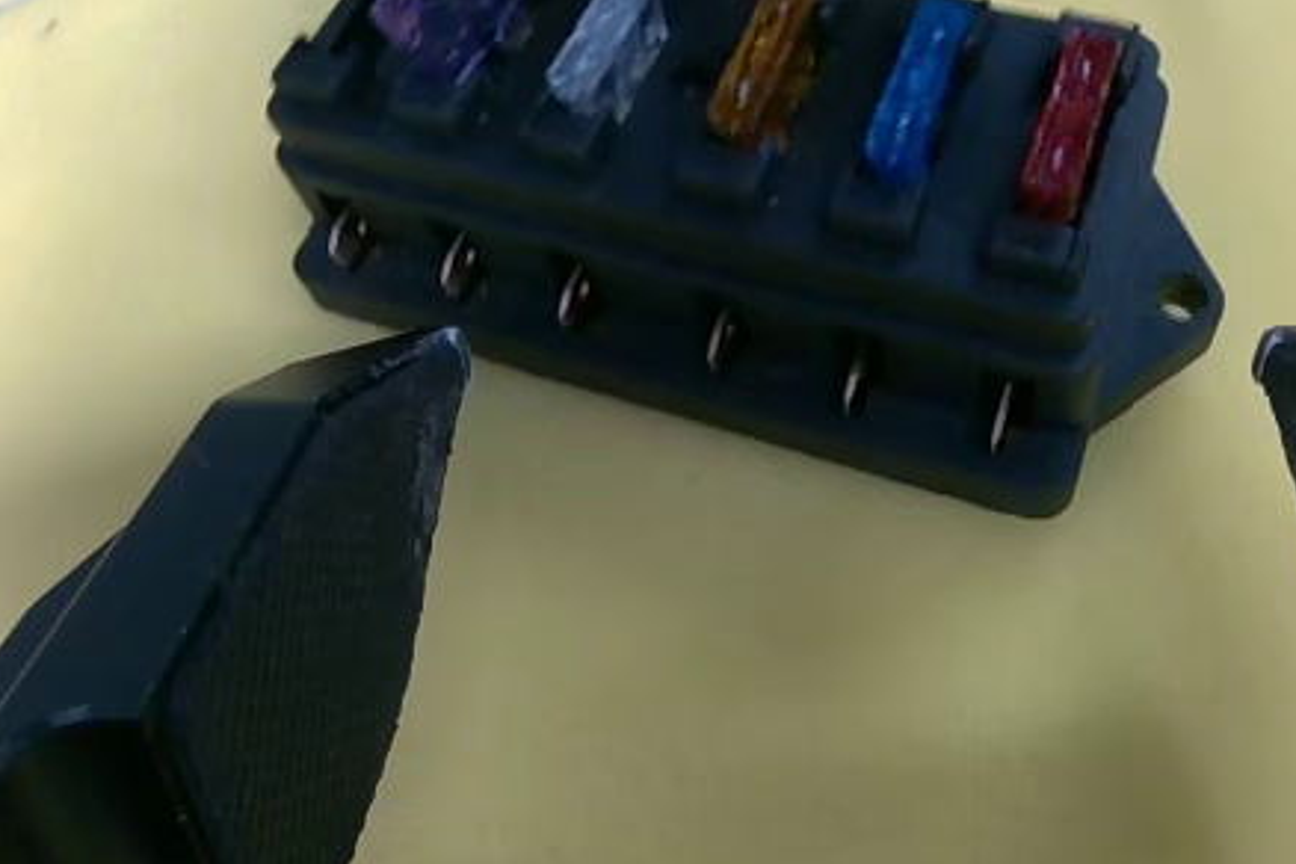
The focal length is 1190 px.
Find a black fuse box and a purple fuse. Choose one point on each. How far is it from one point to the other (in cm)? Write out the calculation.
Black fuse box: at (942, 338), depth ≈ 11.7 cm
Purple fuse: at (442, 34), depth ≈ 12.9 cm
Gap across the image ≈ 6.1 cm
Depth gap = 12.9 − 11.7 = 1.2 cm
Distance = √(gap across the image² + depth gap²) = √(6.1² + 1.2²) = 6.2 cm
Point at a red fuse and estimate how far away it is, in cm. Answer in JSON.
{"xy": [1066, 131], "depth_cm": 11.7}
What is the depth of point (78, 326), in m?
0.15
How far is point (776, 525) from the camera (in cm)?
13.3
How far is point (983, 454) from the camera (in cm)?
12.4
